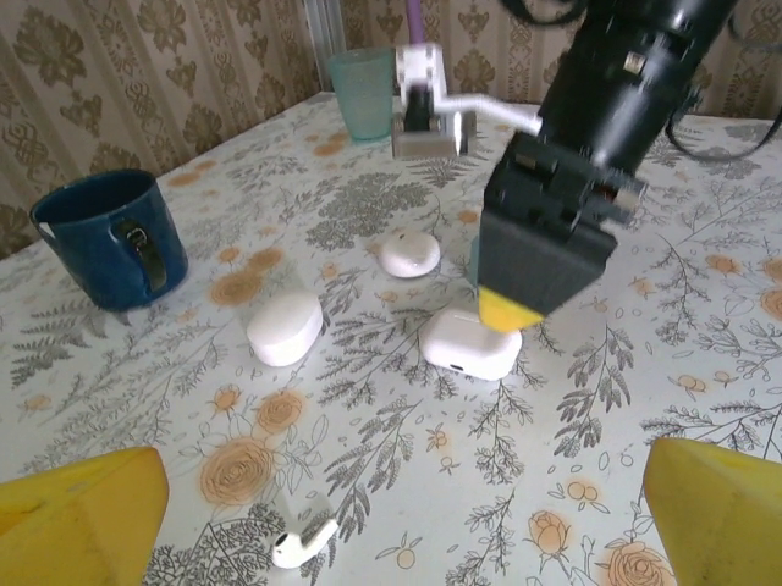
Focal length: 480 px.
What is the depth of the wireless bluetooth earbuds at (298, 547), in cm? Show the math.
Actual size ≈ 2.7 cm
Edge pixels: (272, 555), (331, 538)
Size in pixels = √((331 - 272)² + (555 - 538)²) = 61 px
Depth = focal length · actual size / size in pixels = 480 · 2.7 / 61 = 21.2 cm
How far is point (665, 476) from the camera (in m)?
0.085
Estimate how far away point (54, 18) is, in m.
0.480
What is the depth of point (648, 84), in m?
0.199
